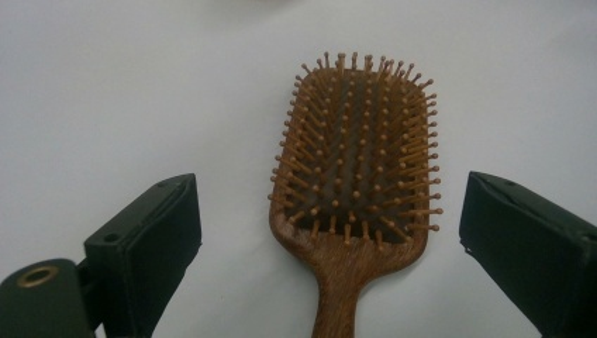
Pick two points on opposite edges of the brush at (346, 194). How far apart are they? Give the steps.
Actual span ≈ 8.7 cm
Endpoints: (269, 198), (431, 190)
Span in the image = √((431 - 269)² + (198 - 190)²) = 162 px
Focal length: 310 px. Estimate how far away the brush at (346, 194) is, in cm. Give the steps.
Depth = focal length · actual span / span in the image = 310 · 8.7 / 162 = 16.6 cm
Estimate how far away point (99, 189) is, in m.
0.182
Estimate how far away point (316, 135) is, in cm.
17.3
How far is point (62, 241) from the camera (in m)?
0.167
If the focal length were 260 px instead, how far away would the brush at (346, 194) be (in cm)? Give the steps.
Depth = focal length · actual span / span in the image = 260 · 8.7 / 162 = 14.0 cm
